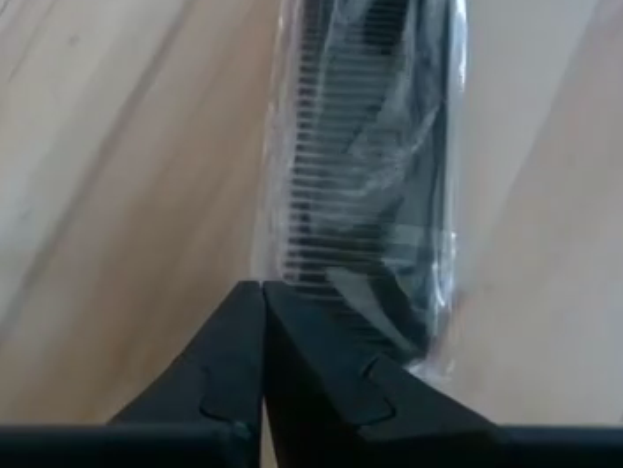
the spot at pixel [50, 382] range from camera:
94 millimetres.
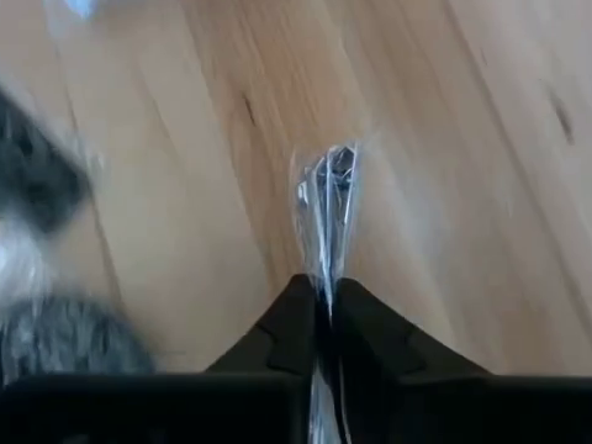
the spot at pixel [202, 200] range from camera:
115 millimetres.
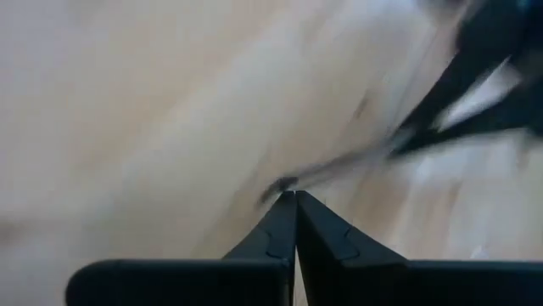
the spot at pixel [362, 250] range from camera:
61 millimetres.
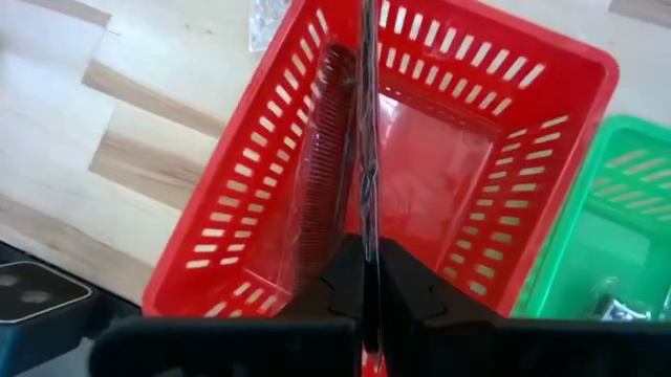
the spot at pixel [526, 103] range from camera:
143 millimetres.
